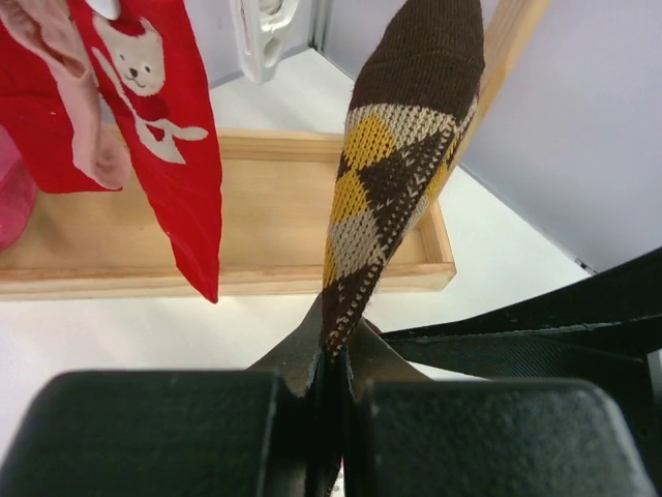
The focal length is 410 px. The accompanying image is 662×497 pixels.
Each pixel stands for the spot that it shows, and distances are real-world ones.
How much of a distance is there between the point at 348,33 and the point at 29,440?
2.800 feet

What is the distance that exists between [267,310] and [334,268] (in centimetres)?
41.6

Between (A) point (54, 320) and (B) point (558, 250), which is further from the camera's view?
(B) point (558, 250)

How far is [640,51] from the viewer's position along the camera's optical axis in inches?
18.71

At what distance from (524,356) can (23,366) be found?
19.63 inches

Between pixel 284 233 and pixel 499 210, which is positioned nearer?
pixel 284 233

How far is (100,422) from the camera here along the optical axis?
0.032 metres

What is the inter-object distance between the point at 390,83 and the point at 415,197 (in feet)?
0.086

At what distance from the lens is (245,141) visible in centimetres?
57.9

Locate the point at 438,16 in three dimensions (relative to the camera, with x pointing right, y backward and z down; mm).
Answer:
(23, -91, -53)

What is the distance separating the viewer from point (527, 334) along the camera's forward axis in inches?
4.82

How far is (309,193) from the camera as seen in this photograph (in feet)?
1.951

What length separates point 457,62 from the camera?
87mm

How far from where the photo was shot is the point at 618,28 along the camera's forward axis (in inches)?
18.84

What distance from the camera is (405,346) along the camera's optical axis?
15.1cm

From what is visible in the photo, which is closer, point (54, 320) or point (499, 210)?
point (54, 320)

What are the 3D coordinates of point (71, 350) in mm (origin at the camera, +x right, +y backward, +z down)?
(-291, -441, 110)
